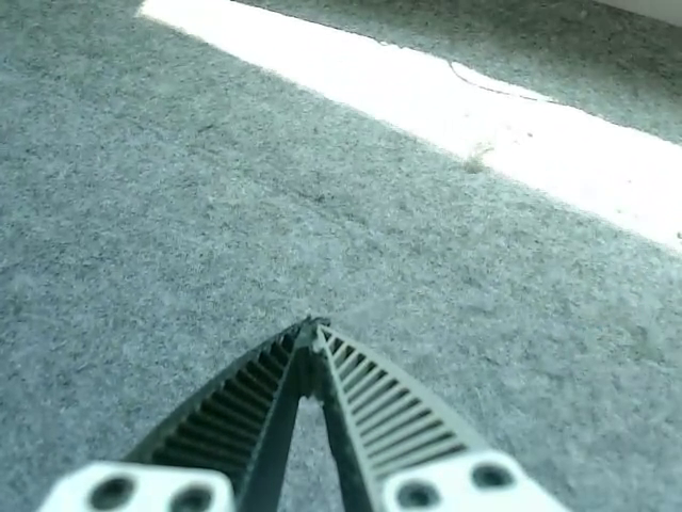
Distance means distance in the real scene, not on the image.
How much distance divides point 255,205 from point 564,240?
0.169 metres

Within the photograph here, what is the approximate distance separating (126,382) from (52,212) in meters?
0.109

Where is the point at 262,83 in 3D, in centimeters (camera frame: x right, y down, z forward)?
(-5.2, -11.3, 31.8)

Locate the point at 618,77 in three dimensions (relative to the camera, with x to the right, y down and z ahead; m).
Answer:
(0.195, -0.125, 0.338)

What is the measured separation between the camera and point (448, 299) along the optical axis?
0.783 feet

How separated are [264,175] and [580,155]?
0.629 ft

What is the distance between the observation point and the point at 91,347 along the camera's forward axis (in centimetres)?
21.9

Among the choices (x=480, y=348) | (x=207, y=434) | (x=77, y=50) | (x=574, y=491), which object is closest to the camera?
(x=207, y=434)

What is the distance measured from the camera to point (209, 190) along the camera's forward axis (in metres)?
0.270

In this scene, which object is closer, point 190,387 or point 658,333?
point 190,387

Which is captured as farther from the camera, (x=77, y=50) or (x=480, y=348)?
(x=77, y=50)

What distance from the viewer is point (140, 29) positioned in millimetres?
344

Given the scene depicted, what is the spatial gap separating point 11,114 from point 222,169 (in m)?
0.140

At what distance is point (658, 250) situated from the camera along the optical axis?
260 millimetres

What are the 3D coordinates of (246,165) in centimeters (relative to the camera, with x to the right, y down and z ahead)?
(-5.5, -5.2, 28.0)

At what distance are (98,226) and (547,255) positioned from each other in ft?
0.778

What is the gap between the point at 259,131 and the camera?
11.61 inches

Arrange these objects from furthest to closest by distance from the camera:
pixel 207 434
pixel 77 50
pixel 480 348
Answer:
pixel 77 50
pixel 480 348
pixel 207 434

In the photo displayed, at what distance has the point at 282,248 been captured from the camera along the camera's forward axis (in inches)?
9.87

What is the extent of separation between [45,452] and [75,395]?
0.079 ft

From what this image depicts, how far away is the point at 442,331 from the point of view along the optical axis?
229 mm

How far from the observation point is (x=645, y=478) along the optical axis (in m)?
0.198

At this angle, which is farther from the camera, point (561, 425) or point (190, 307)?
point (190, 307)
